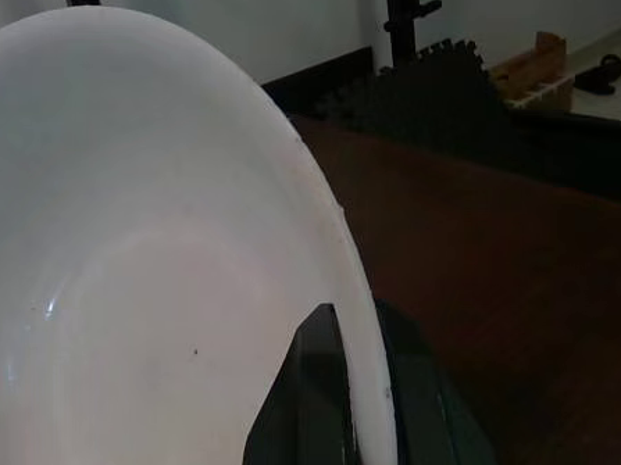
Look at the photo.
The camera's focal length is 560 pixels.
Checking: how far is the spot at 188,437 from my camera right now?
Roughly 0.124 m.
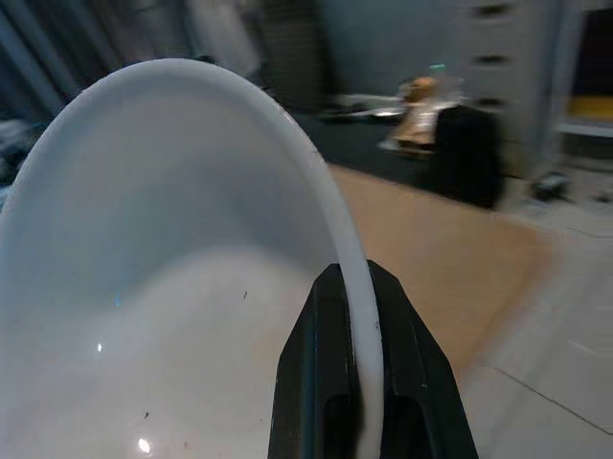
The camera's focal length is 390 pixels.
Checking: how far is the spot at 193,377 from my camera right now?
Roughly 0.128 m.
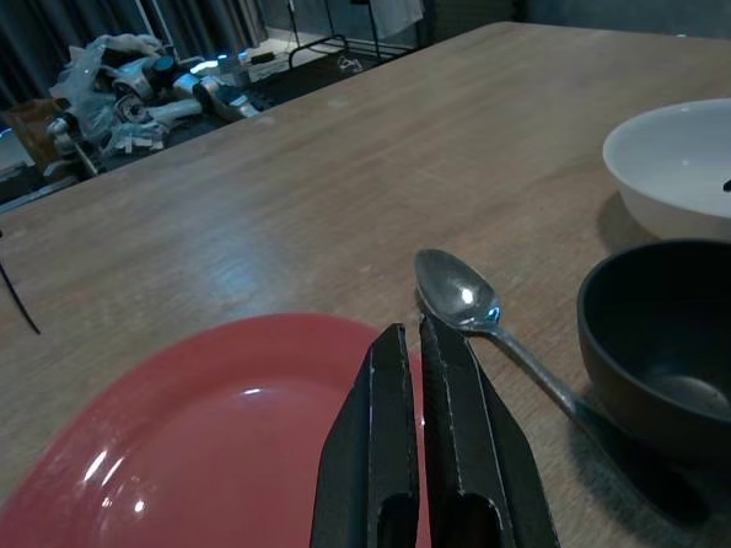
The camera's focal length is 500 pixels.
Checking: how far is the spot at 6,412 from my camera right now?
Roughly 0.294 m.
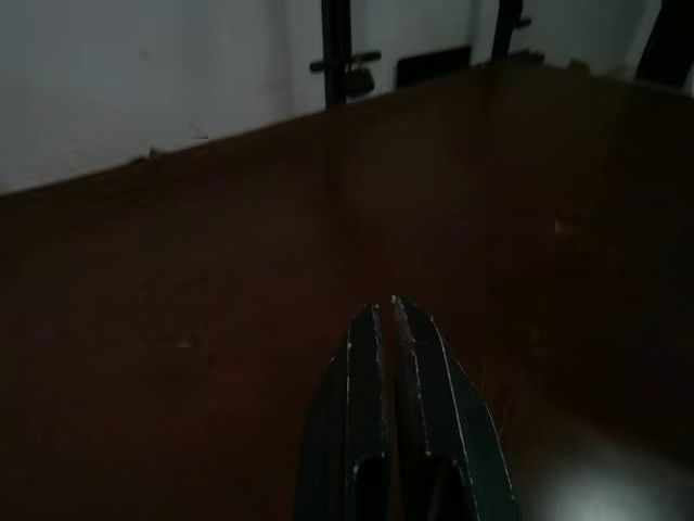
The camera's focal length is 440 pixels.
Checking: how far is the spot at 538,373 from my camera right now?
Roughly 0.250 m.
